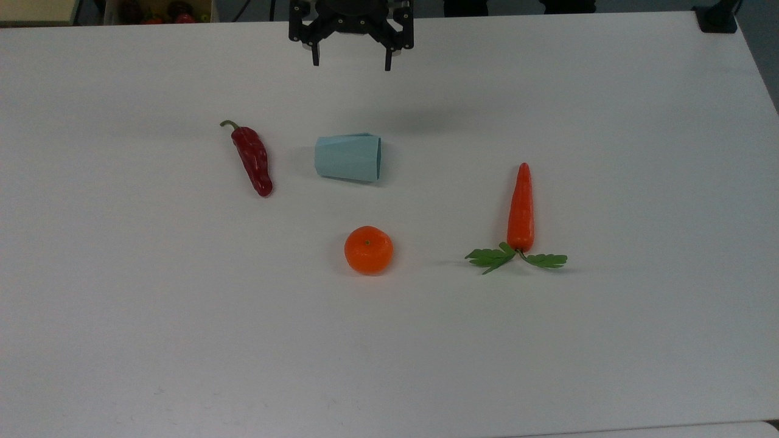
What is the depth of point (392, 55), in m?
0.690
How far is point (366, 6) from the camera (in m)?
0.590
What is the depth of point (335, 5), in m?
0.589
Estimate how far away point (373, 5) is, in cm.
59.5
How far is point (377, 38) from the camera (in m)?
0.651
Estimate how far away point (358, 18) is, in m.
0.628
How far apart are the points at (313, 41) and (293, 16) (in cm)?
4.4
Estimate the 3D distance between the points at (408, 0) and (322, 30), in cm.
10.7
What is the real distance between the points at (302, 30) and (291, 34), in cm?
1.6
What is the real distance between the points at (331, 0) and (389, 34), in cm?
11.3
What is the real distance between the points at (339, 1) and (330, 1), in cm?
1.3
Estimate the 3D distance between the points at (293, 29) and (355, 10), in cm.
10.0
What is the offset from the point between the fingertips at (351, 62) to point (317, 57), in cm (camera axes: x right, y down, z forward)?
-4.3, -0.2, -1.5
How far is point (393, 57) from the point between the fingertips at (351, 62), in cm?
5.9
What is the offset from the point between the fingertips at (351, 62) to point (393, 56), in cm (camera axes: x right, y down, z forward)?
5.5, -0.1, -2.4
